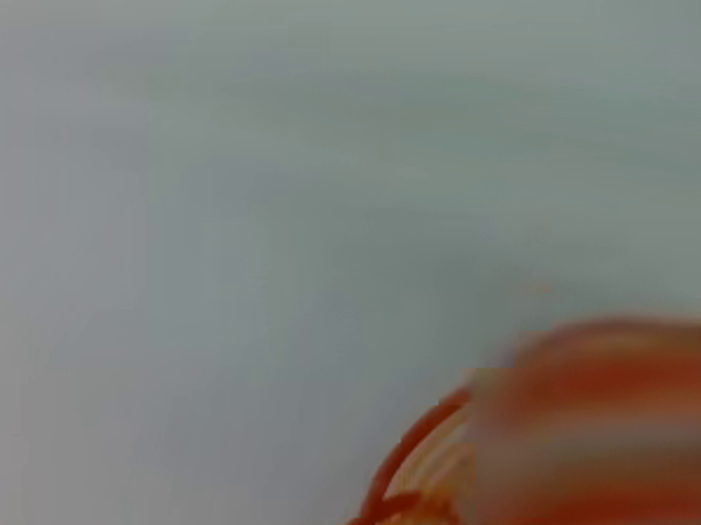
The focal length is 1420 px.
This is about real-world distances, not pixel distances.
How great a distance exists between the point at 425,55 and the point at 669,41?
0.203 ft

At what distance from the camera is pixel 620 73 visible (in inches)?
13.94

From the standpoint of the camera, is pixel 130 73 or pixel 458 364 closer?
pixel 458 364

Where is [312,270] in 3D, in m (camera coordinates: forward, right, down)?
(0.340, -0.009, 0.002)

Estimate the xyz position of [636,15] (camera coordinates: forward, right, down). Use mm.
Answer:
(363, 73, -64)

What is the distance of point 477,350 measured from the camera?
321 millimetres

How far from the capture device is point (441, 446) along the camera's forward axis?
30.7 centimetres

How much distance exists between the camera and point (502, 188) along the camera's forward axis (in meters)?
0.342

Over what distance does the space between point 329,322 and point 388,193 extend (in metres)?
0.037

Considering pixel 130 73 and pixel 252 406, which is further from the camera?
pixel 130 73

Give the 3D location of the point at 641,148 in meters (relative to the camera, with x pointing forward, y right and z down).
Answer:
(0.341, 0.070, -0.027)

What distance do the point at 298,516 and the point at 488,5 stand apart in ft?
0.478

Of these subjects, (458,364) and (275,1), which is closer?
(458,364)

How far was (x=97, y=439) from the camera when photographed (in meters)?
0.326

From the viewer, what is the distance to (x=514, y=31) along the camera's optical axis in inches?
14.44

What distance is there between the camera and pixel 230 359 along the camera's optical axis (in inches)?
13.04

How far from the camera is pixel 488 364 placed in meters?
0.319

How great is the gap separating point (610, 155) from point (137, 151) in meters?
0.120

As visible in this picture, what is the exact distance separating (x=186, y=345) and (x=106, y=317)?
2.2 cm

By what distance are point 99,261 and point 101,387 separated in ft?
0.114

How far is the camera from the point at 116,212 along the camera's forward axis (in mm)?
359
